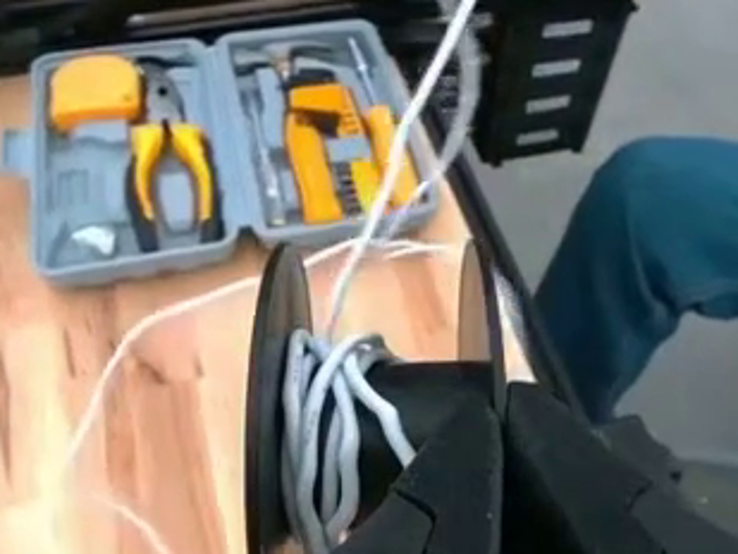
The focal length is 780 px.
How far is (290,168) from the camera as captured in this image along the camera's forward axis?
530mm

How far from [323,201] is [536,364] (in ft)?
0.562

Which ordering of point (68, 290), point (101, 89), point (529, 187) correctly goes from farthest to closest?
point (529, 187)
point (101, 89)
point (68, 290)

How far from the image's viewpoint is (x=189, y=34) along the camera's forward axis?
2.002ft

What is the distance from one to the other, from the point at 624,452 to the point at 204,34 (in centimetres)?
44.4

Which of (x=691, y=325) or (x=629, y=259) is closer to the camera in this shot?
(x=629, y=259)

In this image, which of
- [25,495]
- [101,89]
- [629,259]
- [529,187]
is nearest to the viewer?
[25,495]

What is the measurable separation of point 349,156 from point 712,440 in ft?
3.270

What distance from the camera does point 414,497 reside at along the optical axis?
7.1cm

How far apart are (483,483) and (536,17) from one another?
2.191 ft

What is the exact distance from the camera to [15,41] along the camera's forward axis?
58.8 cm

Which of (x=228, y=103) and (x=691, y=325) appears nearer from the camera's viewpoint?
(x=228, y=103)

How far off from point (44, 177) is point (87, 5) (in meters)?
0.156

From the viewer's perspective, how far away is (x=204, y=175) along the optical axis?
0.516m

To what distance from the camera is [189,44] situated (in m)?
0.589

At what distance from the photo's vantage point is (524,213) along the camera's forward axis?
59.70 inches

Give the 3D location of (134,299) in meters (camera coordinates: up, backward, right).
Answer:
(-0.014, -0.484, -0.143)

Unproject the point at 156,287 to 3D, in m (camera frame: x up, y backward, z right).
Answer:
(-0.007, -0.489, -0.131)

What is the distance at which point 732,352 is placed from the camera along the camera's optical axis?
1.359 meters

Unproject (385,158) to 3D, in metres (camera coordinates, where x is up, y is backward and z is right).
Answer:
(0.080, -0.530, 0.012)

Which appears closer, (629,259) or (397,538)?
(397,538)

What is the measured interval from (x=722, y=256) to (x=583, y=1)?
0.254 m

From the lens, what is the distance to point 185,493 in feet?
1.355
